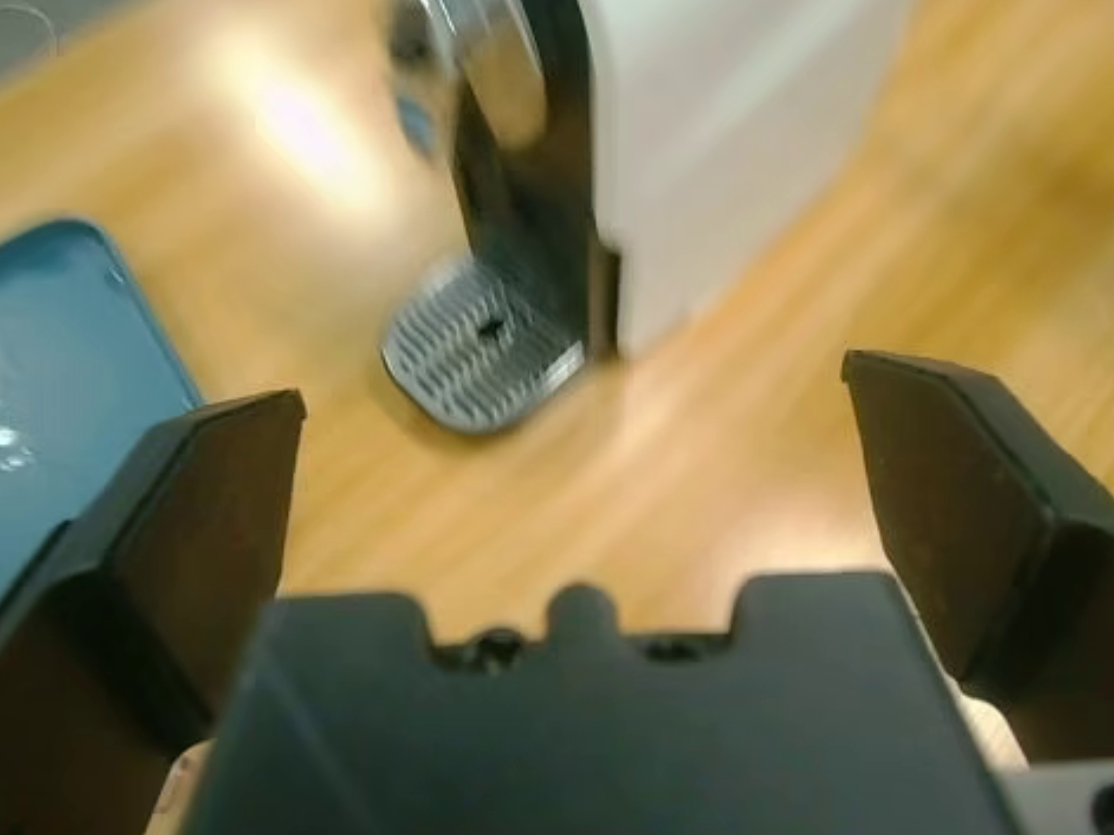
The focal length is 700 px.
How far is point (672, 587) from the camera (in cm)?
31.8
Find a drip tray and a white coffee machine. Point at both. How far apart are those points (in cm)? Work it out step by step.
Drip tray: pixel (471, 351), depth: about 33.5 cm
White coffee machine: pixel (649, 20), depth: about 18.9 cm
Gap across the image: about 9.8 cm
Depth gap = 33.5 - 18.9 = 14.6 cm
Total distance = sqrt(gap across the image^2 + depth gap^2) = sqrt(9.8^2 + 14.6^2) = 17.6 cm
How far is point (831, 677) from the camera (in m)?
0.05
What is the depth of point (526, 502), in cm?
33.3
